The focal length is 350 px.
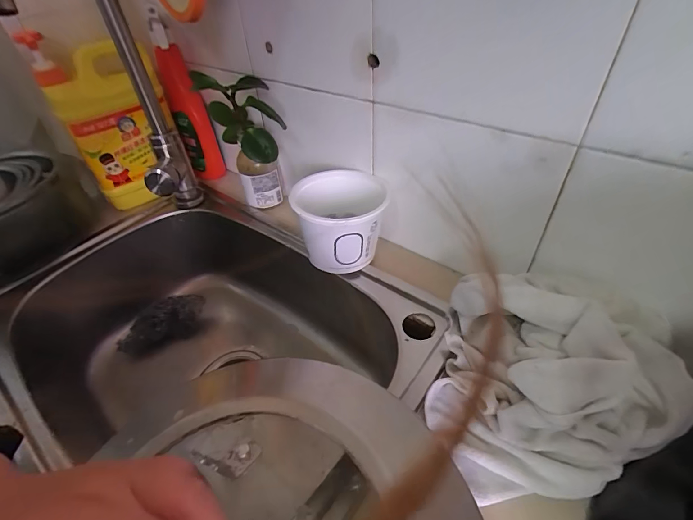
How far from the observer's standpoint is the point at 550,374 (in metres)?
0.27

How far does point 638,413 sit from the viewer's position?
272 millimetres

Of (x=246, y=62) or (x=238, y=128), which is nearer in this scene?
(x=246, y=62)

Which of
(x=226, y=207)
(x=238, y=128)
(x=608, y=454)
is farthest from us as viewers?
(x=226, y=207)

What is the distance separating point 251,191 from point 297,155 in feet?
0.29

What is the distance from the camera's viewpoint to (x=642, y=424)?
0.27 meters

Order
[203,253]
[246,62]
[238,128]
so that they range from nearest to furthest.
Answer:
[246,62]
[238,128]
[203,253]

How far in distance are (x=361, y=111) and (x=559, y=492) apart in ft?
1.26

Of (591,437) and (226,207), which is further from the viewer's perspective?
(226,207)

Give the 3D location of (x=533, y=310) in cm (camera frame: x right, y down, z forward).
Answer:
(16.1, 4.3, 30.7)

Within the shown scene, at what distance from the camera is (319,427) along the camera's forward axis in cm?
21.1

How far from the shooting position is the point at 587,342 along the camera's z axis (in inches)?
10.87

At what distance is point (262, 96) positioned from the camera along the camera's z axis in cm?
43.3

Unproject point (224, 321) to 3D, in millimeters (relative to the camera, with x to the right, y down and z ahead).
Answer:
(-216, 108, 625)

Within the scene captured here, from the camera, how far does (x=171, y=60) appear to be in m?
0.49

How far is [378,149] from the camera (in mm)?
411

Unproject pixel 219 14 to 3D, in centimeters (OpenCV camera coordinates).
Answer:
(-12.8, -24.6, 35.3)

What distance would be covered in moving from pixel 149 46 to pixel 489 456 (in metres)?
0.63

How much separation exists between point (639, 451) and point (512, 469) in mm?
90

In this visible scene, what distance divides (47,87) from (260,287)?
1.281 feet

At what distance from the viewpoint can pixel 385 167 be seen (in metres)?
0.42

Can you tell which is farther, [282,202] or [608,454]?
[282,202]

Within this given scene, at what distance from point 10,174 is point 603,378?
741mm
